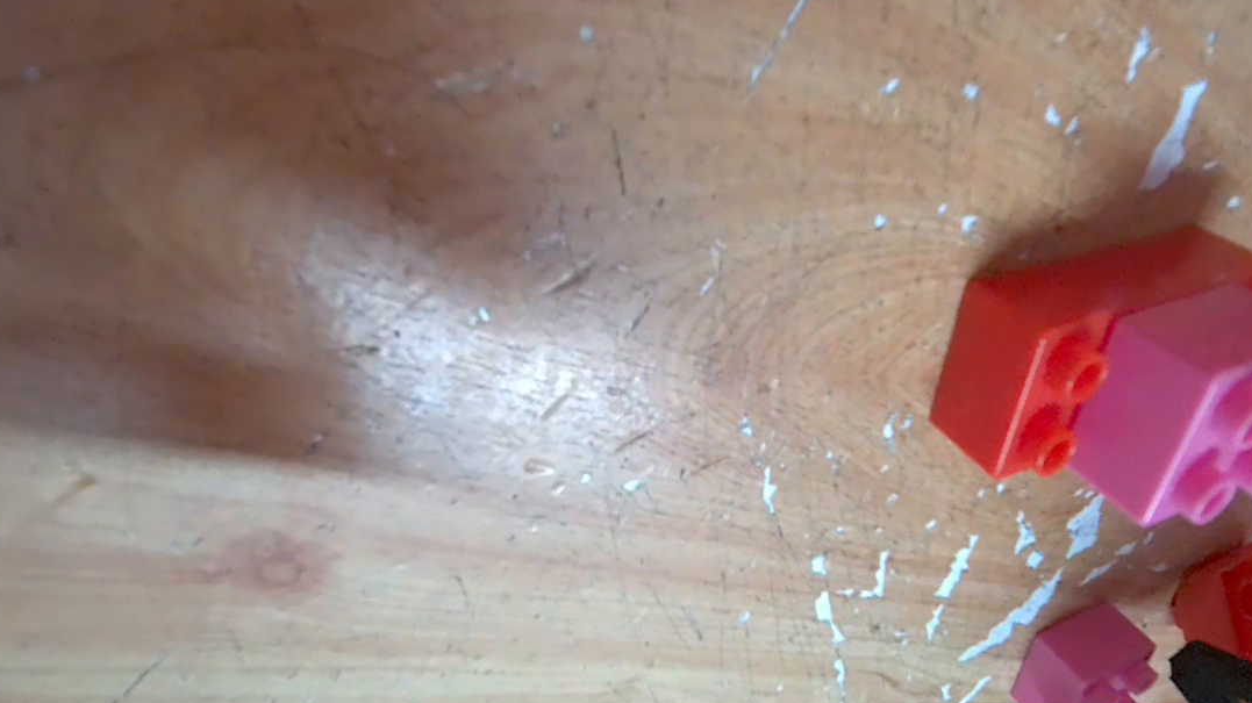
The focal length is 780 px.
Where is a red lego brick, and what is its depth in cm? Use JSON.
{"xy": [1023, 372], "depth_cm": 13.6}
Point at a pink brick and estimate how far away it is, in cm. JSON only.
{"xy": [1216, 361], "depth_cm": 12.5}
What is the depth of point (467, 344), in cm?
10.8
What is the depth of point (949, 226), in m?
0.14
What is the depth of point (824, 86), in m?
0.11
